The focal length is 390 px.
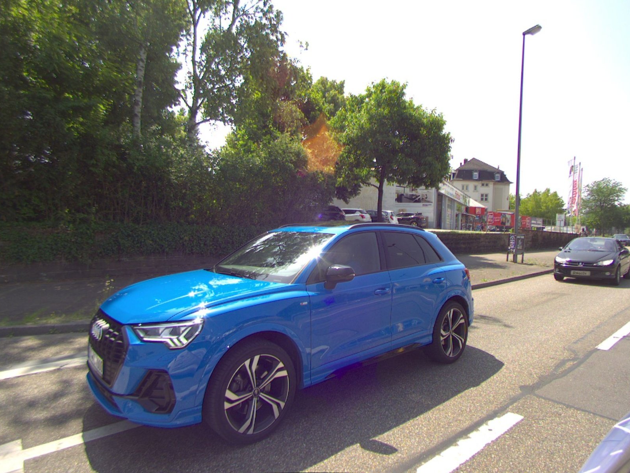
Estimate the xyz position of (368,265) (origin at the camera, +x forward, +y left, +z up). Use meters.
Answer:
(4.14, -0.57, -0.30)

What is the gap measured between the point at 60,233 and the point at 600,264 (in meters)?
14.6

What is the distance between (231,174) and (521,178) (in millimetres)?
13065

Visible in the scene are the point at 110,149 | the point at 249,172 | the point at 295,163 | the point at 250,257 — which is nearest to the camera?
the point at 250,257

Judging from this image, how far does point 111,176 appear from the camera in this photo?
10.3 metres

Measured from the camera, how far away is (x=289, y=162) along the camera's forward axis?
1278 centimetres

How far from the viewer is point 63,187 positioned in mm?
9798

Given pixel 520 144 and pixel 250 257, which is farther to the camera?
pixel 520 144

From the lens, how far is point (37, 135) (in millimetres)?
8362

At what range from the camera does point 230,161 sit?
12185 millimetres

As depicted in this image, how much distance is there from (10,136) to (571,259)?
48.9 feet

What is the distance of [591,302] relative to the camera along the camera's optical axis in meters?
8.36

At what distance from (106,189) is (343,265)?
9.13 meters

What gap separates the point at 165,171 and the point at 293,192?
472cm

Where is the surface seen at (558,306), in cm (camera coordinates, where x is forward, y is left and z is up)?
(793, -491, -134)

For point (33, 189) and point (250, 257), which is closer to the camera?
point (250, 257)

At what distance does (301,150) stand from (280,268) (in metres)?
9.69

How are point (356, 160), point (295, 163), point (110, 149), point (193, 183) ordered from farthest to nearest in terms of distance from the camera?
point (356, 160)
point (295, 163)
point (193, 183)
point (110, 149)

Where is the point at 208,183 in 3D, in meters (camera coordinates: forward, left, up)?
(11.80, 3.22, 1.54)

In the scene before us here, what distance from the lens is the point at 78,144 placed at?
9570mm

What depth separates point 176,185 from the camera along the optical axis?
1115cm

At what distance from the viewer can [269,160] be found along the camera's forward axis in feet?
40.9

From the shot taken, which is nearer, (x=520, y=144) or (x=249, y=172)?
(x=249, y=172)
